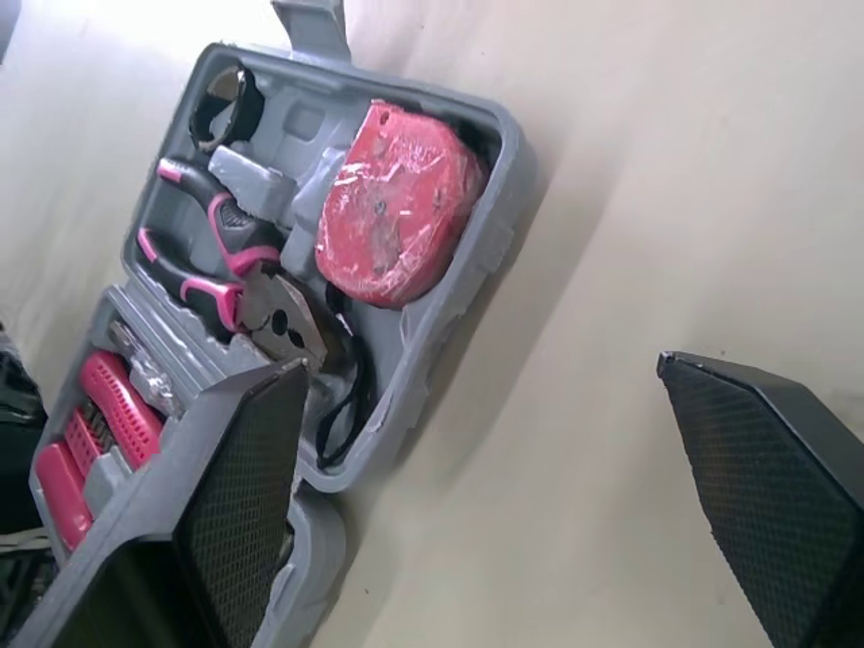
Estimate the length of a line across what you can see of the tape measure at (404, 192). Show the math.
Actual span ≈ 5.5 cm
Edges: (354, 299), (439, 121)
Span in pixels = √((439 − 354)² + (299 − 121)²) = 197 px
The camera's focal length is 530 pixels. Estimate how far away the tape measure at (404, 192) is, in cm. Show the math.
Distance from the camera = focal length × actual span / span in pixels = 530 × 5.5 / 197 = 14.8 cm
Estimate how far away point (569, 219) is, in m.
0.144
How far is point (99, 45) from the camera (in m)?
0.449
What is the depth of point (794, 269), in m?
0.110
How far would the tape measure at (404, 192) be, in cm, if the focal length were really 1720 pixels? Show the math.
Distance from the camera = focal length × actual span / span in pixels = 1720 × 5.5 / 197 = 48.0 cm
